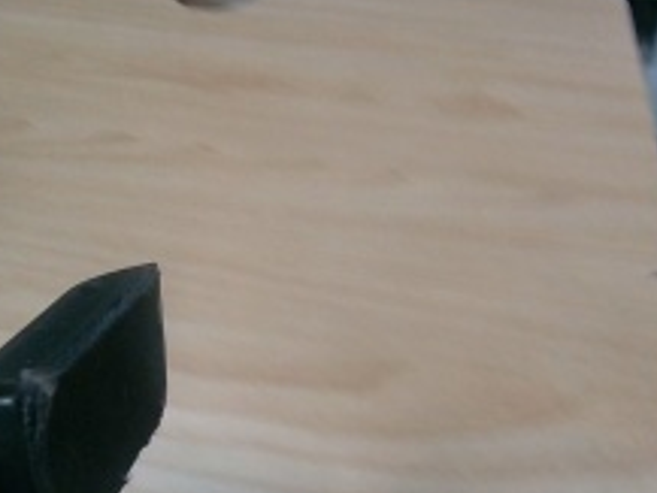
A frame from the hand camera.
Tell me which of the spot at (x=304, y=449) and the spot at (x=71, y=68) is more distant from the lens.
the spot at (x=71, y=68)

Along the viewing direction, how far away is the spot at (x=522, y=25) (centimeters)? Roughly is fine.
approx. 37 centimeters

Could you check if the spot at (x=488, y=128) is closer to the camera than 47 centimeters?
yes

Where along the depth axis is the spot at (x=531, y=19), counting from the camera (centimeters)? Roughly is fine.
approx. 38 centimeters

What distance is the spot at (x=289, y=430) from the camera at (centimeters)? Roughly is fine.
approx. 18 centimeters

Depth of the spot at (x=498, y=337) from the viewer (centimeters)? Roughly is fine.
approx. 20 centimeters

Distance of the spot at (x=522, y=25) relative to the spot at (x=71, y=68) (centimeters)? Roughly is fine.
approx. 24 centimeters

